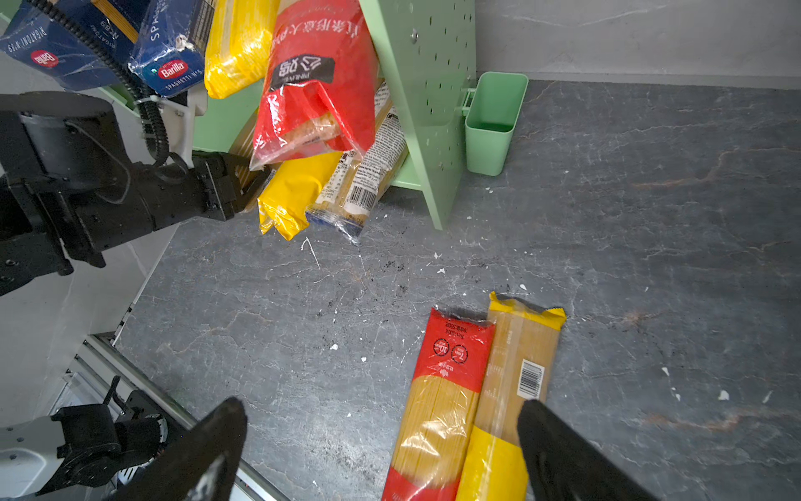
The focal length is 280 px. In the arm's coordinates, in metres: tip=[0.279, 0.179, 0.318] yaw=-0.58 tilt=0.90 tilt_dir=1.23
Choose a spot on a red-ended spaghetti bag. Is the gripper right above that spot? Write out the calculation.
Red-ended spaghetti bag: pixel (315, 110)
Going straight down, the gripper lands at: (451, 389)
Offset right in the image: about -0.044 m
Offset up in the image: about 0.143 m
Image right, in the arm's axes = (cos(yaw), sin(yaw)) = (cos(-0.58), sin(-0.58)) = (0.836, -0.548)
Image up, in the arm's axes = (-sin(yaw), cos(yaw)) = (0.548, 0.836)
Move = offset right * image right + offset up * image up = -0.044 * (0.836, -0.548) + 0.143 * (0.548, 0.836) = (0.042, 0.144) m
Goal = tip + move = (0.279, 0.179) + (0.042, 0.144) = (0.321, 0.323) m
Length of the move = sqrt(0.042^2 + 0.144^2) = 0.150 m
Lined up (within 0.02 m)? 0.150 >= 0.02, so no
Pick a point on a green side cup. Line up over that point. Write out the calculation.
Green side cup: pixel (493, 113)
Going straight down, the gripper lands at: (451, 389)
Offset right in the image: about 0.096 m
Offset up in the image: about 0.358 m
Image right, in the arm's axes = (cos(yaw), sin(yaw)) = (cos(-0.58), sin(-0.58)) = (0.836, -0.548)
Image up, in the arm's axes = (-sin(yaw), cos(yaw)) = (0.548, 0.836)
Move = offset right * image right + offset up * image up = 0.096 * (0.836, -0.548) + 0.358 * (0.548, 0.836) = (0.276, 0.247) m
Goal = tip + move = (0.279, 0.179) + (0.276, 0.247) = (0.555, 0.426) m
Length of the move = sqrt(0.276^2 + 0.247^2) = 0.370 m
Lined up before the move (within 0.02 m)? 0.370 >= 0.02, so no
